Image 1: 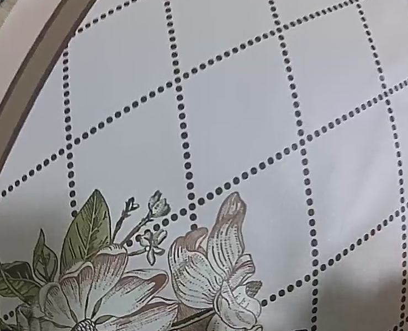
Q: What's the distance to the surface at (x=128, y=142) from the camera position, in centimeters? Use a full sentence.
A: Looking through the camera, the surface at (x=128, y=142) is about 16.5 cm away.
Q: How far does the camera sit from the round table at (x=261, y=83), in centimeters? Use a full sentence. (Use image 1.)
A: The depth of the round table at (x=261, y=83) is 17.2 cm.
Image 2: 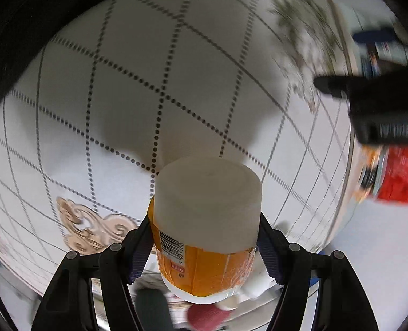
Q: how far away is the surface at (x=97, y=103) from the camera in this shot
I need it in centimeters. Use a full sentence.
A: The camera is separated from the surface at (x=97, y=103) by 8.4 cm.
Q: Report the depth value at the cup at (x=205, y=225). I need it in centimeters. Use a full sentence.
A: The camera sees the cup at (x=205, y=225) at a depth of 7.2 cm.
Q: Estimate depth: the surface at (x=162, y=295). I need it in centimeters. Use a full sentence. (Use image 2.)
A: The range from the camera to the surface at (x=162, y=295) is 20.8 cm.
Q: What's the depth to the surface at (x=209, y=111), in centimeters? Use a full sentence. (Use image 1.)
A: The photo places the surface at (x=209, y=111) at a depth of 16.8 cm.
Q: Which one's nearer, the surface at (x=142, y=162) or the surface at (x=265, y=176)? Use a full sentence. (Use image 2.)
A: Between the surface at (x=142, y=162) and the surface at (x=265, y=176), the one more in the foreground is the surface at (x=142, y=162).
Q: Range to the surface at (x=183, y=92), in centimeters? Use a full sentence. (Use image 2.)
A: Seen from the camera, the surface at (x=183, y=92) lies at a depth of 9.9 cm.
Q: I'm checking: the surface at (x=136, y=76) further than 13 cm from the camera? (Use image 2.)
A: No.
